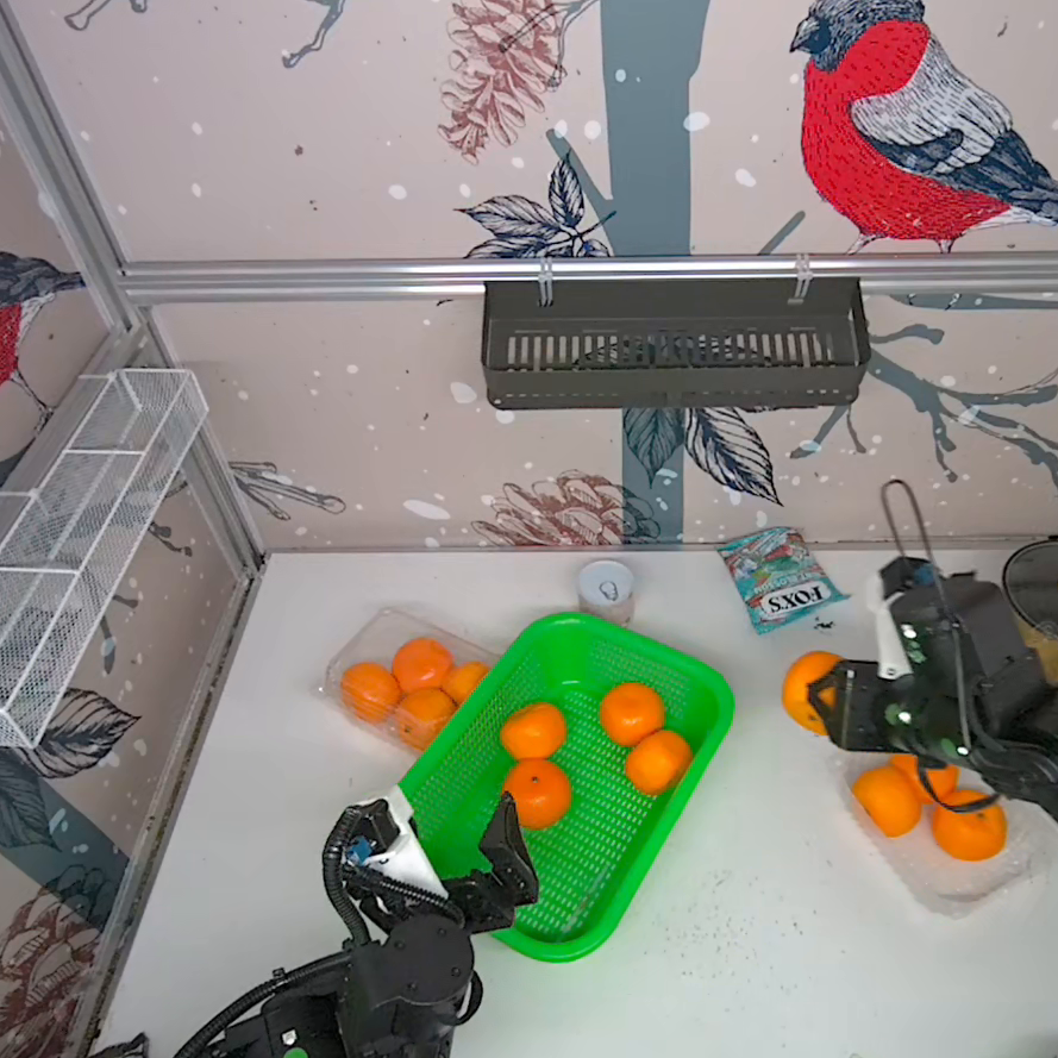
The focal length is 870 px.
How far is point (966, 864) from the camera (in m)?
0.92
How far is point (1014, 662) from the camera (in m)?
0.53
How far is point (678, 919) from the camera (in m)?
0.90
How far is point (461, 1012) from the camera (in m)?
0.52
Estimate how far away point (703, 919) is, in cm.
89.4
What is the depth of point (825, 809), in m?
0.96
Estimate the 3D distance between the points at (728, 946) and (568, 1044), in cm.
18.4
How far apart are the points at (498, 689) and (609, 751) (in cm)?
15.1
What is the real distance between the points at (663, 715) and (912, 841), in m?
0.30
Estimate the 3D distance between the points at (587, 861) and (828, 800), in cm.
28.1
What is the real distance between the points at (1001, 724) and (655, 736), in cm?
48.4
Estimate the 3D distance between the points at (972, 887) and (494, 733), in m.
0.54
